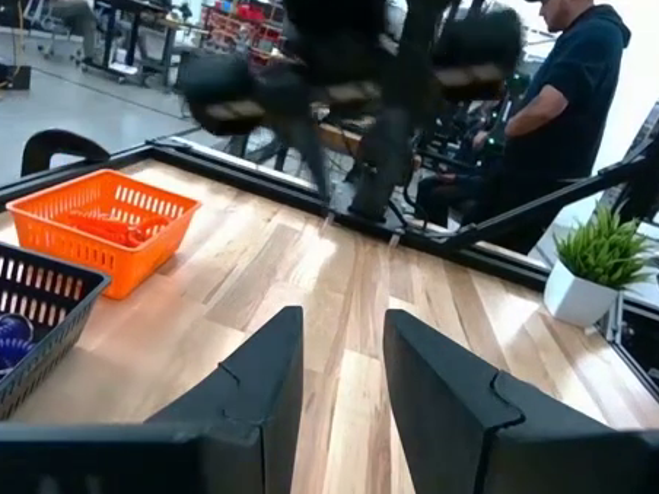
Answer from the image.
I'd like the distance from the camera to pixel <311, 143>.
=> Roughly 263 millimeters
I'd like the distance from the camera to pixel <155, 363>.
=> Roughly 333 millimeters
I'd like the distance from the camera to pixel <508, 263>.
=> Roughly 770 millimeters
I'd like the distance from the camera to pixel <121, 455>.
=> Roughly 34 millimeters
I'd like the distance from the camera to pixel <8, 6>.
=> Roughly 3508 millimeters
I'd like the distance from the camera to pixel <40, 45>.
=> Roughly 3759 millimeters
